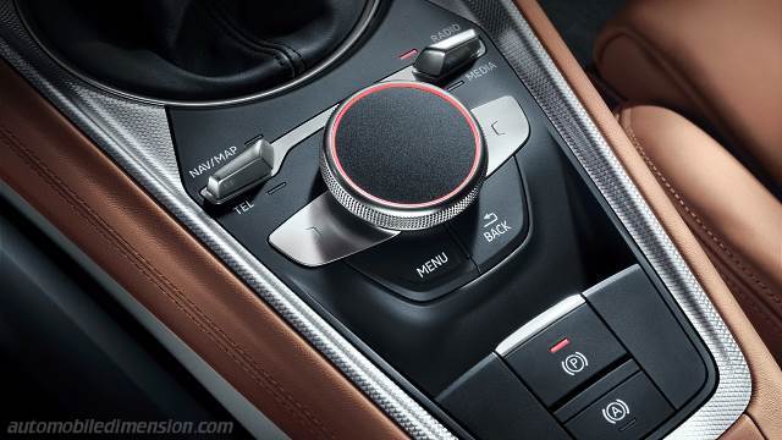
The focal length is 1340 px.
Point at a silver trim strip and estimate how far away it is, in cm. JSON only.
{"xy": [539, 324], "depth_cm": 40.8}
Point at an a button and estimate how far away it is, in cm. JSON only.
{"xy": [417, 264], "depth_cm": 40.8}
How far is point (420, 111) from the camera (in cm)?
41.2
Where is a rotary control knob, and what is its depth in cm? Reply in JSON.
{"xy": [403, 155], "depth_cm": 40.3}
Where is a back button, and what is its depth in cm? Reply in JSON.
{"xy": [494, 218], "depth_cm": 41.7}
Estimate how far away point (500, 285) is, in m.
0.411
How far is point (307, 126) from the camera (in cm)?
42.4
